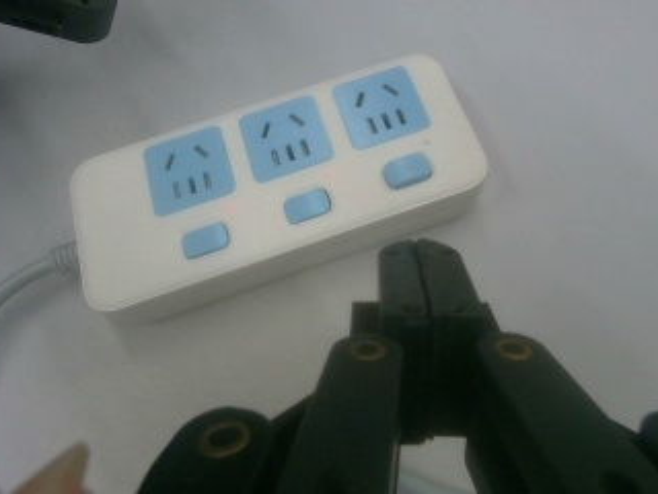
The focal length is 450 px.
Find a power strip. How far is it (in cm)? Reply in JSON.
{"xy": [280, 173], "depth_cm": 18.0}
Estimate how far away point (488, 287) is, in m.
0.193
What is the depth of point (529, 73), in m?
0.225
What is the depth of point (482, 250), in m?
0.198
